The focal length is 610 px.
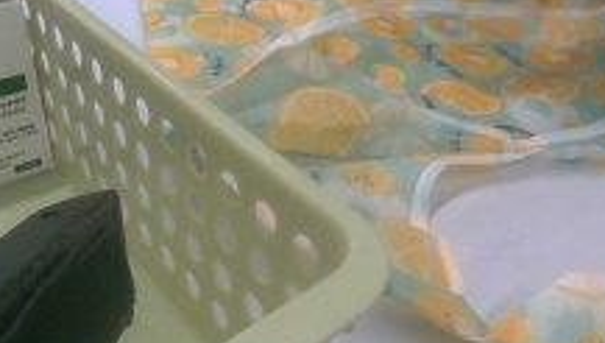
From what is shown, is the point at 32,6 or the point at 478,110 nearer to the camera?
the point at 32,6

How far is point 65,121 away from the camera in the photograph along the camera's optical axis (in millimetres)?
239

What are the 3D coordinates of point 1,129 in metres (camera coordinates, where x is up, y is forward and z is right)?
(0.016, 0.241, -0.116)

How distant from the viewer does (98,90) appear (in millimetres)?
206

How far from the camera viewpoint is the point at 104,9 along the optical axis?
41.5 centimetres

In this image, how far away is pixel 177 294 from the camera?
20.6 centimetres

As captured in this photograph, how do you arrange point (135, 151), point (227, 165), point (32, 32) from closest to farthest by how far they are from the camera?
point (227, 165) → point (135, 151) → point (32, 32)

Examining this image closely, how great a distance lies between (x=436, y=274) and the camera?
0.23 meters

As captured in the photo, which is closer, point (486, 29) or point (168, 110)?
point (168, 110)

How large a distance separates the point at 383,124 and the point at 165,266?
13.9 centimetres

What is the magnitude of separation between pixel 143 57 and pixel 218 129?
45 mm

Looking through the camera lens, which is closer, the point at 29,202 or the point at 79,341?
the point at 79,341

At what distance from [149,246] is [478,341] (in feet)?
0.39

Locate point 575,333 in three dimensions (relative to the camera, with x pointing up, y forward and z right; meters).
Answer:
(-0.059, 0.213, 0.099)

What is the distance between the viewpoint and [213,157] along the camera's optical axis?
16.1 cm

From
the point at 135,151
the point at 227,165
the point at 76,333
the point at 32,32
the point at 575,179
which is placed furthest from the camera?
the point at 575,179

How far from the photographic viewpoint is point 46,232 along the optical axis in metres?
0.08

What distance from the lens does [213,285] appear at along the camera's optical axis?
0.18 m

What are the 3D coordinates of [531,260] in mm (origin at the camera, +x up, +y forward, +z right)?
(-38, 250, 97)

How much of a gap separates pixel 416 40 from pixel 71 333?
323 mm

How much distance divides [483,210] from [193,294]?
14.2 centimetres

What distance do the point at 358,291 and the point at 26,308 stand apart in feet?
0.21

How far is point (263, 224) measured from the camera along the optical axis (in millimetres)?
152
